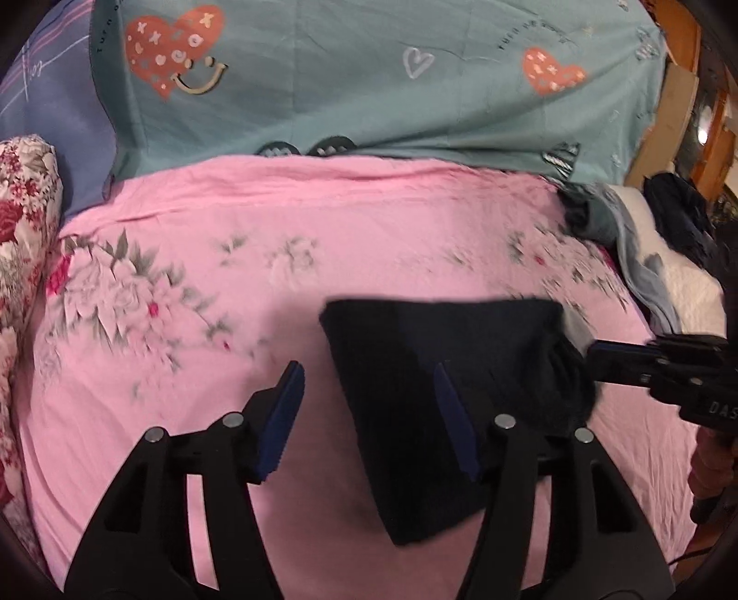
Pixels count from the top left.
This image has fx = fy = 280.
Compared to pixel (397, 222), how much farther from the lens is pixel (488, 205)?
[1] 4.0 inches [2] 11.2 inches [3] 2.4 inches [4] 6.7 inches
[3]
